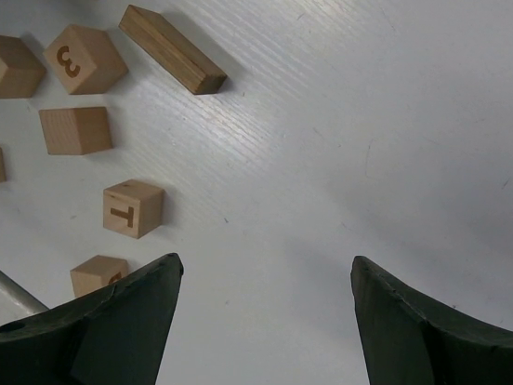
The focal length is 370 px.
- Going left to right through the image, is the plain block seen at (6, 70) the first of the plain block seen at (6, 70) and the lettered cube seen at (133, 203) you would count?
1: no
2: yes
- 2
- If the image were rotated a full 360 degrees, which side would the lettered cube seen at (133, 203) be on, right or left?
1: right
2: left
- 2
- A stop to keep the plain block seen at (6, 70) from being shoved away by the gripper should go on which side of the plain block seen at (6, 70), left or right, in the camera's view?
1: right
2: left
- 2
